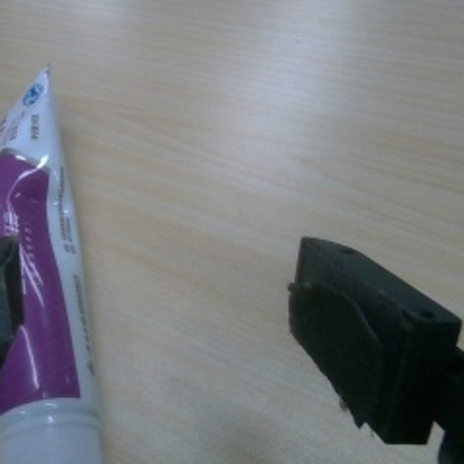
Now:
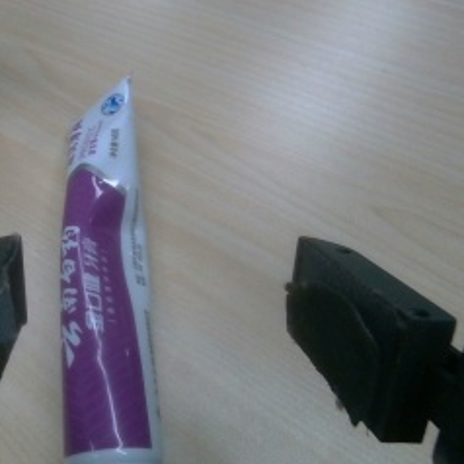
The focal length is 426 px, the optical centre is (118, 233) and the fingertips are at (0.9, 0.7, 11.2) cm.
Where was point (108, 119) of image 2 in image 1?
[29, 109]
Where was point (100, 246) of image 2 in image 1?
[22, 218]
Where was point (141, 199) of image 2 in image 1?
[69, 178]
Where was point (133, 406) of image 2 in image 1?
[56, 360]
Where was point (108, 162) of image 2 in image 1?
[29, 144]
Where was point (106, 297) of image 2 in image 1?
[28, 263]
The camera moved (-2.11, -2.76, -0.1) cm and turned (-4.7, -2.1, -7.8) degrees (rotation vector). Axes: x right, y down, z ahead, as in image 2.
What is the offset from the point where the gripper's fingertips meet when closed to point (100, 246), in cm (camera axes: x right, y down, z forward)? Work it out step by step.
Same point in image 1: (22, 218)
Lens distortion: small
Without the rotation = (22, 218) rotated by (4.7, 2.1, 7.8) degrees = (43, 171)
Shift in y = 171 - 246 = -75 px
Pixels from centre = 171 - 233 = -62 px
Depth = (focal length * move down - pixels from centre * move ahead) / shift = (426 * (-2.76) - (-62) * (-0.1)) / (-75) = (-1175.76 - 6.2) / (-75) = -1181.96 / (-75) = 15.8 cm
Right of the camera = (x - centre x) * depth / focal length = (100 - 118) * 15.8 / 426 = -0.7 cm
Down from the camera = (y - centre y) * depth / focal length = (246 - 233) * 15.8 / 426 = 0.5 cm
Offset = (right, down, depth) - fingertips = (-0.7, 0.5, 15.8) - (0.9, 0.7, 11.2) = (-1.6, -0.2, 4.6) cm
Between the fingers? no
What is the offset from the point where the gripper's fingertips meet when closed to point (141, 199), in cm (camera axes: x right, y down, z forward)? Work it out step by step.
Same point in image 1: (69, 178)
Lens distortion: small
Without the rotation = (69, 178) rotated by (4.7, 2.1, 7.8) degrees = (95, 137)
Shift in y = 137 - 199 = -62 px
Pixels from centre = 137 - 233 = -96 px
Depth = (focal length * move down - pixels from centre * move ahead) / shift = (426 * (-2.76) - (-96) * (-0.1)) / (-62) = (-1175.76 - 9.6) / (-62) = -1185.36 / (-62) = 19.1 cm
Right of the camera = (x - centre x) * depth / focal length = (141 - 118) * 19.1 / 426 = 1.0 cm
Down from the camera = (y - centre y) * depth / focal length = (199 - 233) * 19.1 / 426 = -1.5 cm
Offset = (right, down, depth) - fingertips = (1.0, -1.5, 19.1) - (0.9, 0.7, 11.2) = (0.1, -2.2, 7.9) cm
Between the fingers? no
